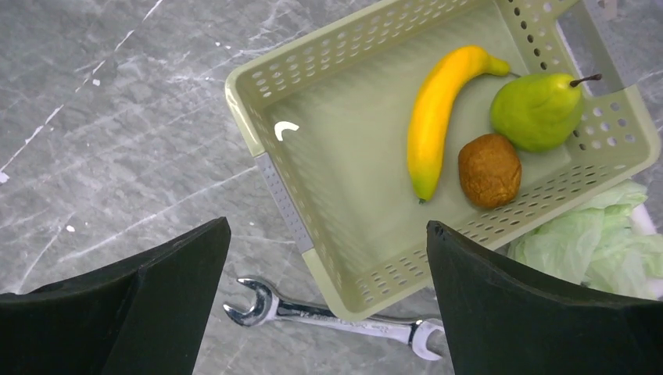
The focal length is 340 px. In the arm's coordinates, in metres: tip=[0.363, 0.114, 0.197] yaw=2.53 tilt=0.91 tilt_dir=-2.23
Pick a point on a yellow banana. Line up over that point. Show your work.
Yellow banana: pixel (468, 62)
Going straight down, the gripper lands at: (321, 212)
Error right in the picture ~ 0.135 m
Error up in the picture ~ 0.138 m
Picture right, in the arm's axes = (cos(yaw), sin(yaw)) = (cos(2.53), sin(2.53)) = (-0.819, 0.574)
Picture up, in the arm's axes = (-sin(yaw), cos(yaw)) = (-0.574, -0.819)
Move = error right * picture right + error up * picture up = 0.135 * (-0.819, 0.574) + 0.138 * (-0.574, -0.819) = (-0.190, -0.036) m
Goal = tip + move = (0.363, 0.114) + (-0.190, -0.036) = (0.173, 0.078) m
Length of the move = sqrt((-0.190)**2 + (-0.036)**2) = 0.193 m
Lined up already (within 0.02 m)? 0.193 >= 0.02, so no
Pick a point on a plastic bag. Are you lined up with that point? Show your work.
Plastic bag: pixel (585, 248)
Going straight down, the gripper lands at: (321, 212)
Error right in the picture ~ 0.211 m
Error up in the picture ~ -0.028 m
Picture right, in the arm's axes = (cos(yaw), sin(yaw)) = (cos(2.53), sin(2.53)) = (-0.819, 0.574)
Picture up, in the arm's axes = (-sin(yaw), cos(yaw)) = (-0.574, -0.819)
Move = error right * picture right + error up * picture up = 0.211 * (-0.819, 0.574) + (-0.028) * (-0.574, -0.819) = (-0.157, 0.144) m
Goal = tip + move = (0.363, 0.114) + (-0.157, 0.144) = (0.206, 0.258) m
Length of the move = sqrt((-0.157)**2 + 0.144**2) = 0.213 m
Lined up (within 0.02 m)? 0.213 >= 0.02, so no
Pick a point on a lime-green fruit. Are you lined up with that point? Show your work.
Lime-green fruit: pixel (537, 107)
Going straight down, the gripper lands at: (321, 212)
Error right in the picture ~ 0.179 m
Error up in the picture ~ 0.088 m
Picture right, in the arm's axes = (cos(yaw), sin(yaw)) = (cos(2.53), sin(2.53)) = (-0.819, 0.574)
Picture up, in the arm's axes = (-sin(yaw), cos(yaw)) = (-0.574, -0.819)
Move = error right * picture right + error up * picture up = 0.179 * (-0.819, 0.574) + 0.088 * (-0.574, -0.819) = (-0.197, 0.031) m
Goal = tip + move = (0.363, 0.114) + (-0.197, 0.031) = (0.166, 0.145) m
Length of the move = sqrt((-0.197)**2 + 0.031**2) = 0.199 m
Lined up (within 0.02 m)? 0.199 >= 0.02, so no
